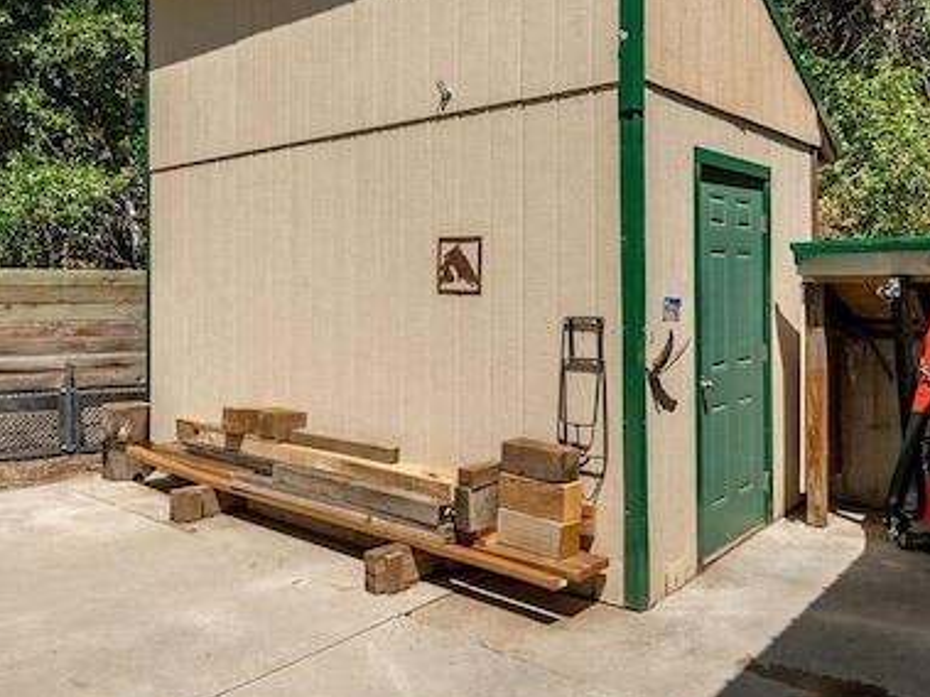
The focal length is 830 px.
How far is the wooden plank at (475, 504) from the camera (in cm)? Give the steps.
Opposite edges: (477, 486), (477, 535)
Real size ≈ 24.5 cm
Apparent size = 535 - 486 = 49 px
Distance = focal length * real size / apparent size = 830 * 24.5 / 49 = 415.0 cm
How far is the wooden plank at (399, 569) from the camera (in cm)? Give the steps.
Opposite edges: (362, 569), (434, 569)
Real size ≈ 38.0 cm
Apparent size = 434 - 362 = 72 px
Distance = focal length * real size / apparent size = 830 * 38.0 / 72 = 438.1 cm
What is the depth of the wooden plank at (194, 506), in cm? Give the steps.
Opposite edges: (168, 504), (220, 504)
Real size ≈ 35.7 cm
Apparent size = 220 - 168 = 52 px
Distance = focal length * real size / apparent size = 830 * 35.7 / 52 = 569.8 cm
